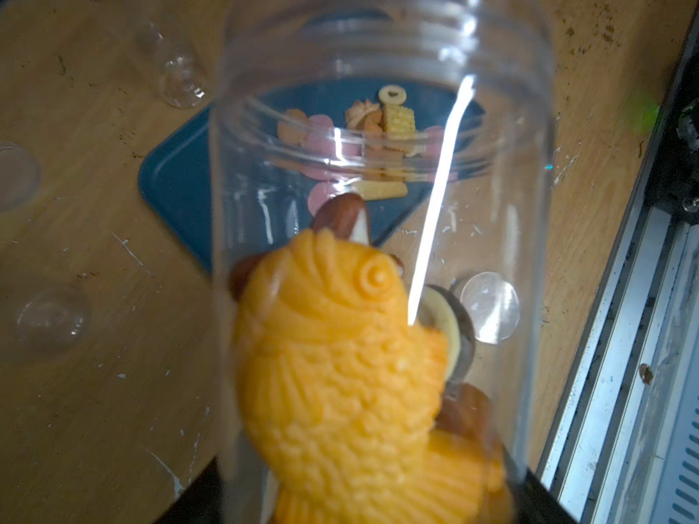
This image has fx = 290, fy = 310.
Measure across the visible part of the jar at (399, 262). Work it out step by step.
Real size ≈ 31.7 cm
Opposite edges: (212, 262), (542, 262)
Size in pixels = 542 - 212 = 330 px
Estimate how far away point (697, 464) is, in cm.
24.9
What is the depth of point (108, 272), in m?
0.27
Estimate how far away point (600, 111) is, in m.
0.33
